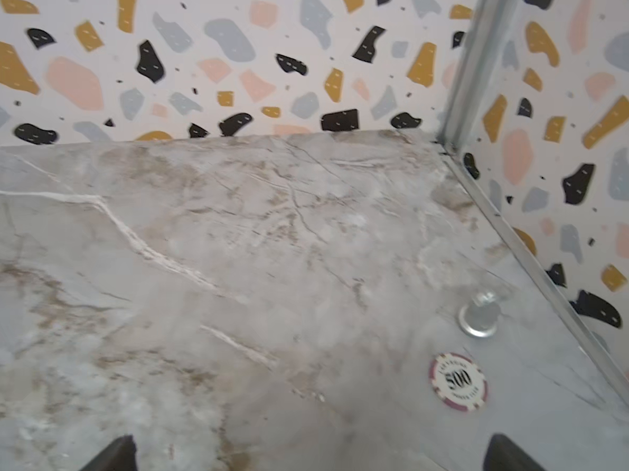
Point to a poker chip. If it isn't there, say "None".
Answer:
(x=459, y=381)
